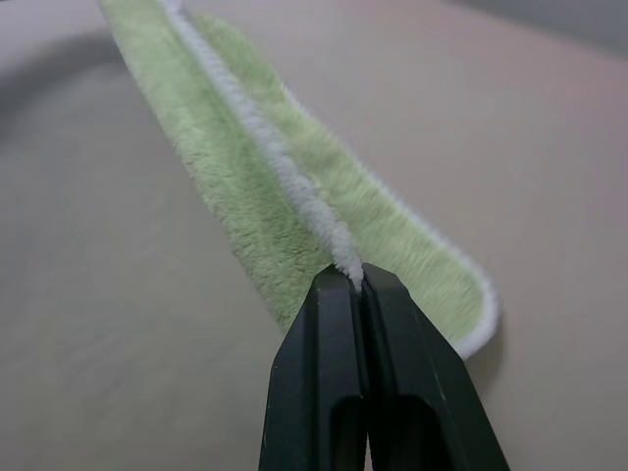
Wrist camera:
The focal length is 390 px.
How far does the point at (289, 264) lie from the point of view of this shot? 4.3in from the camera.
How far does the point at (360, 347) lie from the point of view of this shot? 2.6in from the camera.
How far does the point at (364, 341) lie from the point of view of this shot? 2.8in from the camera.
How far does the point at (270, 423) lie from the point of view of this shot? 2.2in from the camera.
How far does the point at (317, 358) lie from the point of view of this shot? 2.4in from the camera.
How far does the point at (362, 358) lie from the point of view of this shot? 2.5in from the camera.
